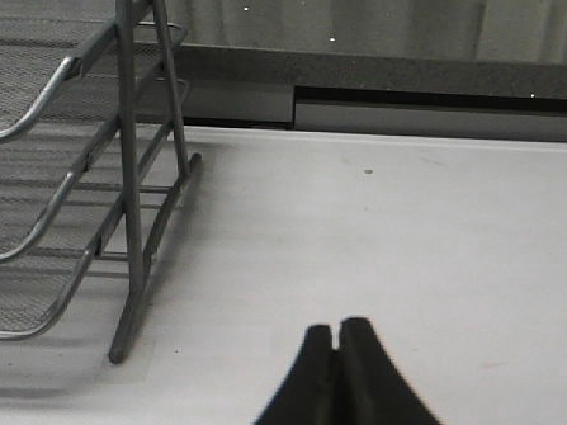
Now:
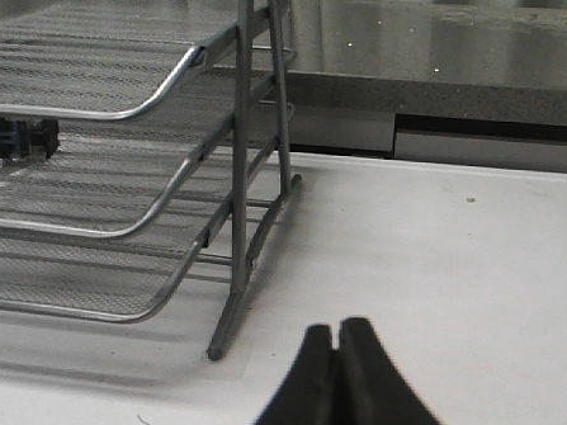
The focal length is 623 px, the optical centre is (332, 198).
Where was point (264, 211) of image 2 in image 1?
[163, 197]
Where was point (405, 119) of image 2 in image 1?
[303, 91]
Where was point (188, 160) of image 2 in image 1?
[71, 173]
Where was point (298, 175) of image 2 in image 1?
[197, 154]
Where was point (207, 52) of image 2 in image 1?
[82, 62]
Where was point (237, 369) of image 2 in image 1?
[140, 371]
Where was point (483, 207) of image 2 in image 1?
[381, 179]
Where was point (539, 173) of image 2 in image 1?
[434, 138]
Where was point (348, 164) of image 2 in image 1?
[249, 137]
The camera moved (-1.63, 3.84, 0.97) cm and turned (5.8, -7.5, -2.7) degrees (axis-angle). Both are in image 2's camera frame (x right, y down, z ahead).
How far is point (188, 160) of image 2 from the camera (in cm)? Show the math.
Same point in image 1: (71, 173)
Lens distortion: small
With the camera's turn undone = (71, 173) rotated by (-5.8, 7.5, 2.7) degrees = (162, 226)
Shift in y = 226 - 160 = 66 px
Pixels from centre = 226 - 198 = 28 px
Depth = (focal length * move down - pixels from centre * move ahead) / shift = (623 * 3.84 - 28 * 0.97) / 66 = (2392.32 - 27.16) / 66 = 2365.16 / 66 = 35.8 cm
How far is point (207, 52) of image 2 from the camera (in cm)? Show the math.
Same point in image 1: (82, 62)
Lens distortion: small
With the camera's turn undone = (82, 62) rotated by (-5.8, 7.5, 2.7) degrees = (181, 122)
Shift in y = 122 - 52 = 70 px
Pixels from centre = 122 - 198 = -76 px
Depth = (focal length * move down - pixels from centre * move ahead) / shift = (623 * 3.84 - (-76) * 0.97) / 70 = (2392.32 - (-73.72)) / 70 = 2466.04 / 70 = 35.2 cm
